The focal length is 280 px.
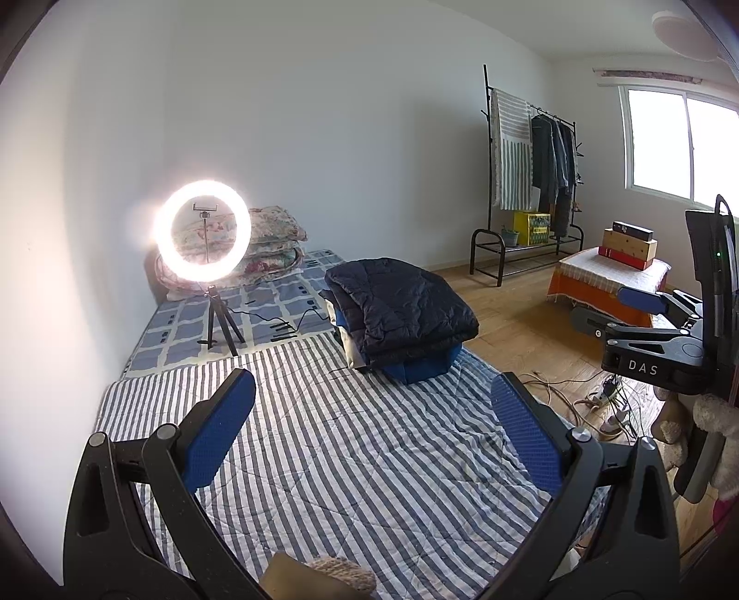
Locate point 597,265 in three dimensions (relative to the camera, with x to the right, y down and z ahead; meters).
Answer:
(1.401, -0.162, 1.338)

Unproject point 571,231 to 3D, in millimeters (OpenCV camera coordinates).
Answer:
(2164, -644, 2460)

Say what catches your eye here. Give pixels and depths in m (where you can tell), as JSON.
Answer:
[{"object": "striped quilt", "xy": [323, 452], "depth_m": 0.426}, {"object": "lit ring light", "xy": [203, 231]}]

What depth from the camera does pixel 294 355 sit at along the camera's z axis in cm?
71.3

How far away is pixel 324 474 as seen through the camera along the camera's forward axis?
0.382m

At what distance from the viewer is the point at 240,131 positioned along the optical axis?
4.547 feet

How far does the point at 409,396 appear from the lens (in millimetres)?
560

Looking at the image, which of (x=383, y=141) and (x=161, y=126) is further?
(x=383, y=141)

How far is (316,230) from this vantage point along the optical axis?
70.29 inches

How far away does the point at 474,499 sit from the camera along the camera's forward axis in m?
0.325

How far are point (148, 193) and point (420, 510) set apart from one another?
159.3 centimetres

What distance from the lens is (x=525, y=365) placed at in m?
1.069

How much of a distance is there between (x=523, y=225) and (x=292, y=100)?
6.254 feet

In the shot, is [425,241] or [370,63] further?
[425,241]

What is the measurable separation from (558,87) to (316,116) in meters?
2.799

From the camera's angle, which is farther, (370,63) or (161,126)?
(370,63)

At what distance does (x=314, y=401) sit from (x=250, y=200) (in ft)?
4.596

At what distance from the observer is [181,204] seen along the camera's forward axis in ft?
1.903
